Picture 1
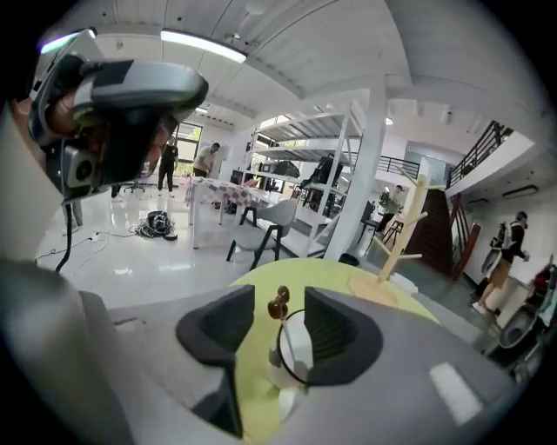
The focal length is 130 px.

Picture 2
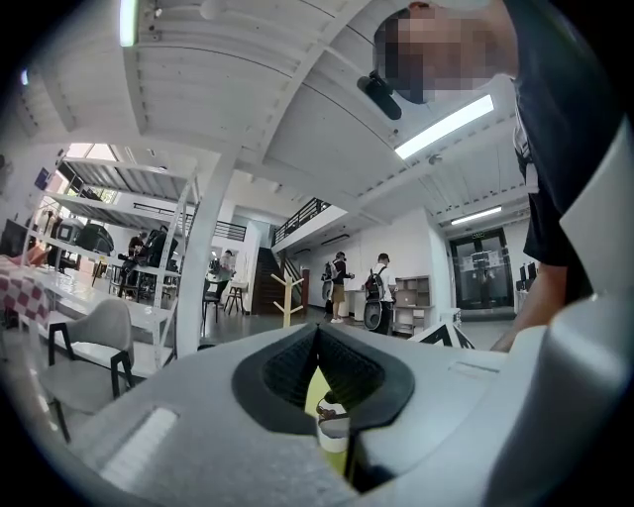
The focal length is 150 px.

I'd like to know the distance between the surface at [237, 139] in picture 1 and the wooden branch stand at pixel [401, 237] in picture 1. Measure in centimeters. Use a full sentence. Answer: The Euclidean distance from the surface at [237, 139] in picture 1 to the wooden branch stand at pixel [401, 237] in picture 1 measures 593 centimetres.
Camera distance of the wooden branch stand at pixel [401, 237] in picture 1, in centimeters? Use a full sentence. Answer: The distance from the camera to the wooden branch stand at pixel [401, 237] in picture 1 is 25 centimetres.
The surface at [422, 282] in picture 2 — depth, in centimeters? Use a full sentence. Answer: Along the camera's viewing axis, the surface at [422, 282] in picture 2 is 255 centimetres out.
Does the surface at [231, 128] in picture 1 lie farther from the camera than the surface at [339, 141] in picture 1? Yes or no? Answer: Yes.
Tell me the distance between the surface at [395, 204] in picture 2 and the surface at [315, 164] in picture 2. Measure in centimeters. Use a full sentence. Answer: A straight line from the surface at [395, 204] in picture 2 to the surface at [315, 164] in picture 2 would be 191 centimetres long.
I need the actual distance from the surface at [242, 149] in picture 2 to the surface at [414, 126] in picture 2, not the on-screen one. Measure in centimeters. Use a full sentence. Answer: distance from the surface at [242, 149] in picture 2 to the surface at [414, 126] in picture 2 is roughly 222 centimetres
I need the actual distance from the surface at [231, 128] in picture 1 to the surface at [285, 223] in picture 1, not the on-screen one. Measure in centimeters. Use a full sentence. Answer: The surface at [231, 128] in picture 1 and the surface at [285, 223] in picture 1 are 526 centimetres apart.
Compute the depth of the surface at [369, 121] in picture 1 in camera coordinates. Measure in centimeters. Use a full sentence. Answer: The surface at [369, 121] in picture 1 appears at a camera distance of 117 centimetres.
